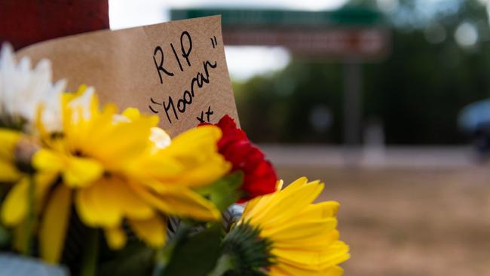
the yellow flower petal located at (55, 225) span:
5 centimeters
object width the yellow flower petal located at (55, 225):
2 centimeters
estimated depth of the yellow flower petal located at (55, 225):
73 centimeters
